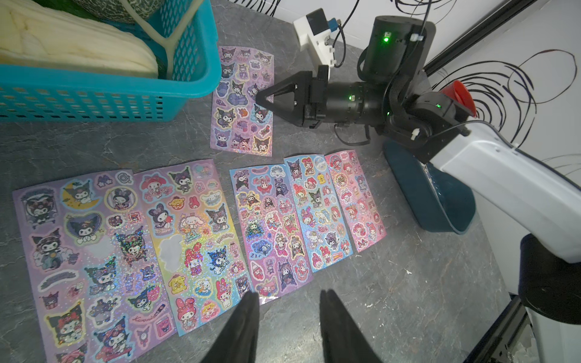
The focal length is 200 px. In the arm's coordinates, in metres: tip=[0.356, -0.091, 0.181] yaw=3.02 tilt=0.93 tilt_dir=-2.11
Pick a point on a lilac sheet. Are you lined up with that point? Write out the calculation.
Lilac sheet: at (239, 126)
Where the gripper would land if lowered vertically: (218, 277)
Offset right in the image: about 0.008 m
Offset up in the image: about 0.194 m
Image right, in the arm's axes = (cos(yaw), sin(yaw)) = (cos(3.02), sin(3.02)) = (-0.993, 0.121)
Image up, in the arm's axes = (-sin(yaw), cos(yaw)) = (-0.121, -0.993)
Move = offset right * image right + offset up * image up = 0.008 * (-0.993, 0.121) + 0.194 * (-0.121, -0.993) = (-0.031, -0.192) m
Goal = tip + move = (0.356, -0.091) + (-0.031, -0.192) = (0.325, -0.283) m
Distance to move = sqrt((-0.031)^2 + (-0.192)^2) = 0.194 m
Lined up (within 0.02 m)? 0.194 >= 0.02, so no
